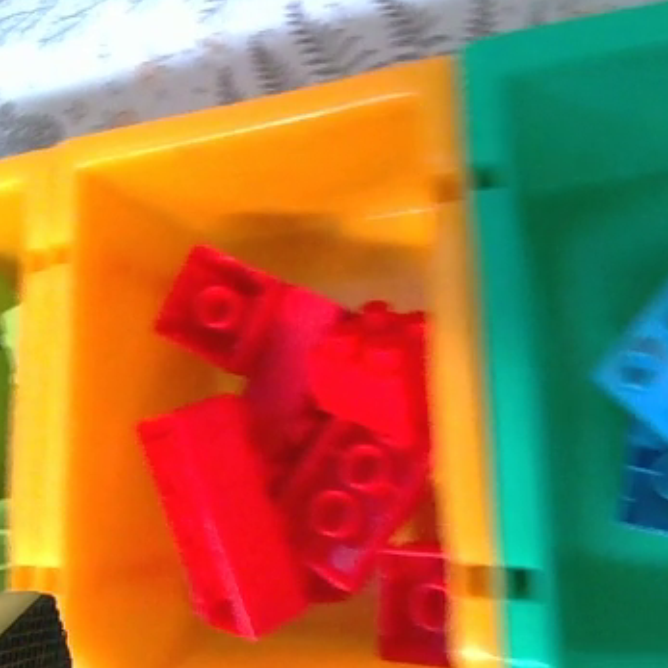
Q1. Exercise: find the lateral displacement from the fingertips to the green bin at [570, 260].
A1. right 2.6 in

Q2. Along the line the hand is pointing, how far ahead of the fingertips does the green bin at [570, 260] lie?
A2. roughly 6.1 in

